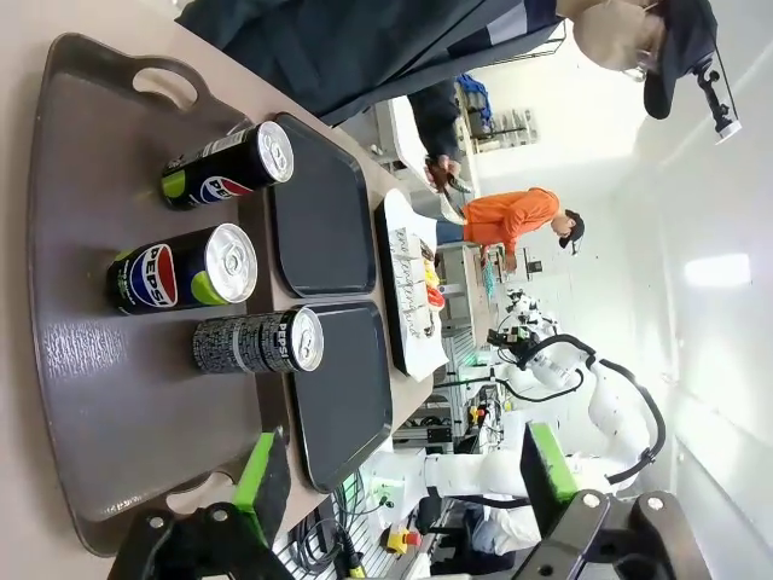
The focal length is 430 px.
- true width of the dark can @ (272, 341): 0.047 m.
